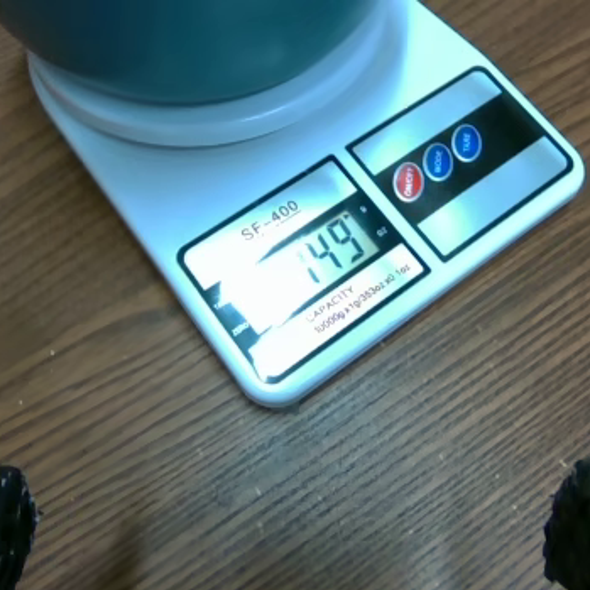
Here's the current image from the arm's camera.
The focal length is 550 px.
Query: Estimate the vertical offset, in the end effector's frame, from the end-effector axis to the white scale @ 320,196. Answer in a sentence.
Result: The gripper's vertical error to the white scale @ 320,196, expressed in its own frame, is 22 mm up.
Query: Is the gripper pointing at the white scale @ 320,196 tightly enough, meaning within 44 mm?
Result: Yes.
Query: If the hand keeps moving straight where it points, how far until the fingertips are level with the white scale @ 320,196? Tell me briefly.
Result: 118 mm along the approach axis.
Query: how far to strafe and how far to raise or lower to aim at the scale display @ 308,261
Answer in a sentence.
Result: Move the gripper 3 mm right and 4 mm up.
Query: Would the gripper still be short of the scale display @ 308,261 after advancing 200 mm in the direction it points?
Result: No.
